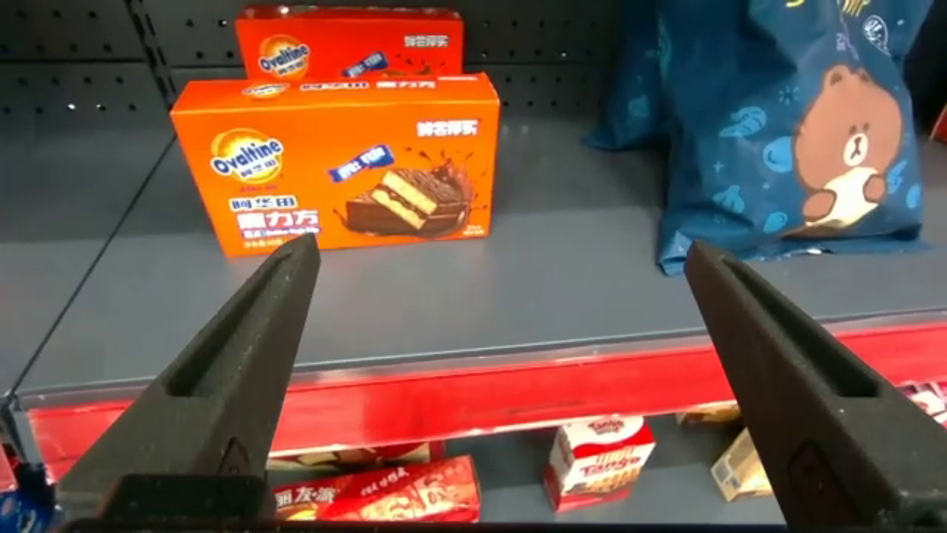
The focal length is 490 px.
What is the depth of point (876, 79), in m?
0.30
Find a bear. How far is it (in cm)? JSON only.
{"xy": [847, 139], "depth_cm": 29.5}
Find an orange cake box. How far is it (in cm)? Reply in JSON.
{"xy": [352, 162], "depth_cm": 29.4}
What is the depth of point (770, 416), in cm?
8.9
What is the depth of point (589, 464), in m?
0.56
